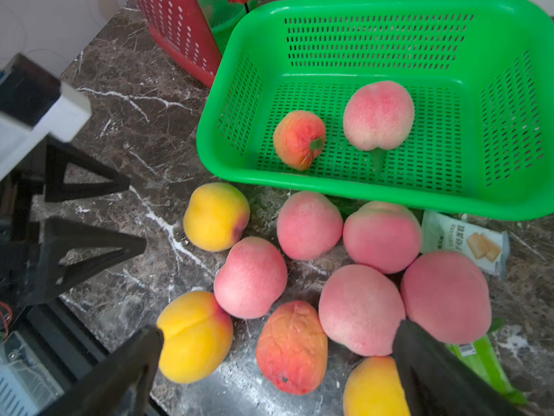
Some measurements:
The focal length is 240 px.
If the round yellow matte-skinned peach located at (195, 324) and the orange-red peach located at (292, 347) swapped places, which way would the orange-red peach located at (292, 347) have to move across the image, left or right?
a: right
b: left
b
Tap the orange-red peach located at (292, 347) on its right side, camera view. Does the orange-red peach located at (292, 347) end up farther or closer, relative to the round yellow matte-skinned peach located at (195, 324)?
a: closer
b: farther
a
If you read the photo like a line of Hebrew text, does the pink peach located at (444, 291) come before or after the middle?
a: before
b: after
a
